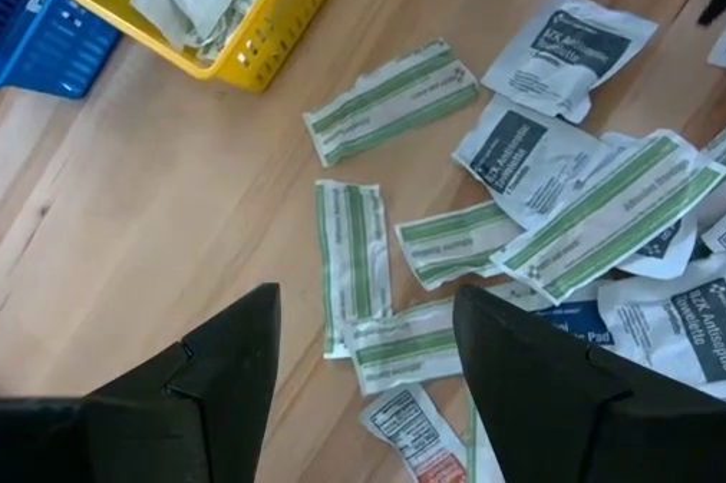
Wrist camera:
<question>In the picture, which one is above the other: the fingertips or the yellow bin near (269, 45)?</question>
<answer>the yellow bin near (269, 45)</answer>
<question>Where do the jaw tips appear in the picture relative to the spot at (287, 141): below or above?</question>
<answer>below</answer>
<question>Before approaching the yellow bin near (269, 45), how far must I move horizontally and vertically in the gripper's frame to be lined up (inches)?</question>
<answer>left by 1.5in / up by 2.5in</answer>
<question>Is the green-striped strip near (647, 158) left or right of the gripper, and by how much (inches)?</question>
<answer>right by 4.8in</answer>
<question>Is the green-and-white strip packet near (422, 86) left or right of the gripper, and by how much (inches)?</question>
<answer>right by 1.5in</answer>
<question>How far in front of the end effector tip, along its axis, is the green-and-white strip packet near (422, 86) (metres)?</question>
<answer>0.140m</answer>
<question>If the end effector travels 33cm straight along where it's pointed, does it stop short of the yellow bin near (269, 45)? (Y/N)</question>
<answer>N</answer>
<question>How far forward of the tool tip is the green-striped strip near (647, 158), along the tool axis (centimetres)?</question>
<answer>9.1cm</answer>
